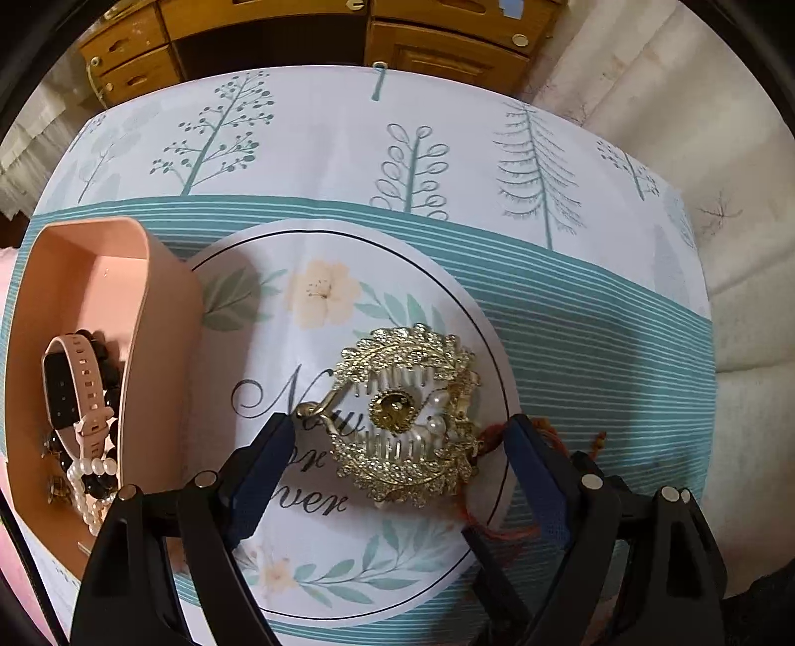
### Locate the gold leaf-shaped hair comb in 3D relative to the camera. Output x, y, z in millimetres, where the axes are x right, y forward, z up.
(4, 112, -54)

